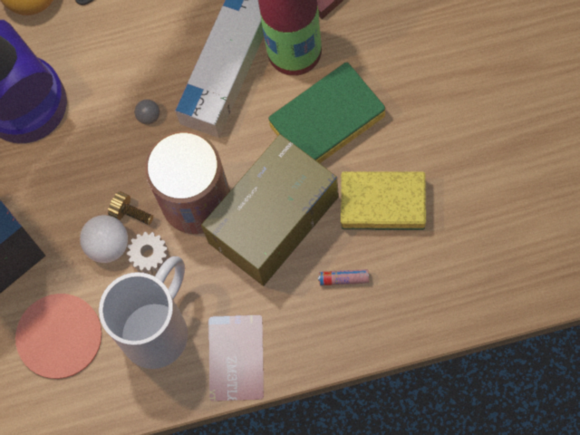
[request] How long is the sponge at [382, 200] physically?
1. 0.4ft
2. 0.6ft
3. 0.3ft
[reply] 3
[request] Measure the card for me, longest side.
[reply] 0.3ft
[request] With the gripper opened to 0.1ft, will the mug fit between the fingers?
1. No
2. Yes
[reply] 1
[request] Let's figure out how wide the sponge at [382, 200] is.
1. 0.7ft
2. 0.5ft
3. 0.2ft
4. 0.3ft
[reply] 3
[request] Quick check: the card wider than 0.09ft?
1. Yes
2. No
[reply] 1
